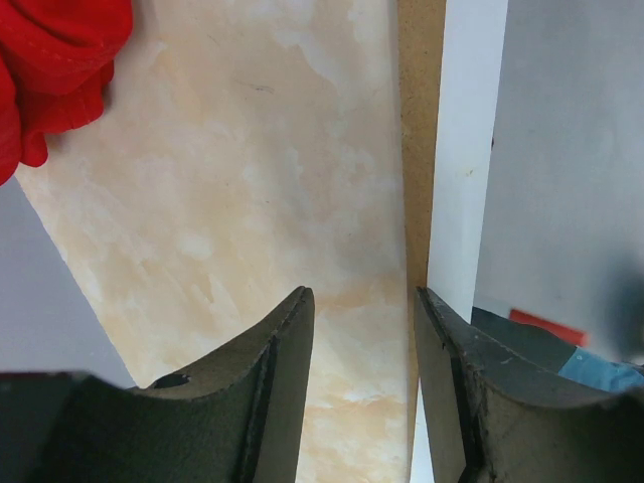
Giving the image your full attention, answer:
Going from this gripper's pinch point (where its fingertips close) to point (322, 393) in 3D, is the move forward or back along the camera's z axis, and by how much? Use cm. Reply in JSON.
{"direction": "forward", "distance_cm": 4.2}

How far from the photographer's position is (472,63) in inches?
4.59

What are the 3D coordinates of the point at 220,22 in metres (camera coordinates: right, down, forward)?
(-0.033, -0.073, 0.148)

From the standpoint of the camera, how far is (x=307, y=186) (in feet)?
0.512

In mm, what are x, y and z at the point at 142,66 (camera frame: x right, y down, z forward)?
(-67, -66, 169)

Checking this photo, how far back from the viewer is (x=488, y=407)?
2.32 inches

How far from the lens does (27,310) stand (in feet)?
0.870

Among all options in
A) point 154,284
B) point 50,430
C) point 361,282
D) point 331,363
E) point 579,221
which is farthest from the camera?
point 154,284

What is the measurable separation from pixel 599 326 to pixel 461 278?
4.4cm

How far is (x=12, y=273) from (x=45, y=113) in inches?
5.51

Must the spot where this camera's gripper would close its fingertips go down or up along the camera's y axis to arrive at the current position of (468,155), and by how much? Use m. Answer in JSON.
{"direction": "up", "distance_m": 0.045}

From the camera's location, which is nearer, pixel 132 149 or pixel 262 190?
pixel 262 190

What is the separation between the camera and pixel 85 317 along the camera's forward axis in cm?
25.2

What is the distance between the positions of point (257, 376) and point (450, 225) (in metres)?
0.083

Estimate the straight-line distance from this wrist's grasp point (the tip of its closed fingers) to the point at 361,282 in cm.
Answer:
1.3

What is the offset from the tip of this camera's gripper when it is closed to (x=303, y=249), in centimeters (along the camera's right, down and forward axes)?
(-2.1, -1.6, 1.8)

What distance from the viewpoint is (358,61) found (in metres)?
0.132

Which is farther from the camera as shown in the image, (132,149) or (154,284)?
(154,284)

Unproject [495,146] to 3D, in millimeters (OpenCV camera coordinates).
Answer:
(50, -28, 122)

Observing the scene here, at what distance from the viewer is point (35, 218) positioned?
0.792ft

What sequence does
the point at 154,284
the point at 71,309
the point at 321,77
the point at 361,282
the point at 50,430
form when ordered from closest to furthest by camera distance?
the point at 50,430, the point at 321,77, the point at 361,282, the point at 154,284, the point at 71,309

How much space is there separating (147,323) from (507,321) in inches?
6.75

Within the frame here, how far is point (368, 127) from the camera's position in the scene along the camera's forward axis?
0.138m

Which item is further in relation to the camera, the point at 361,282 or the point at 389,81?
the point at 361,282

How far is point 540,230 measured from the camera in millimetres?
124

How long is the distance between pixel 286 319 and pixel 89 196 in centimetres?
14.4
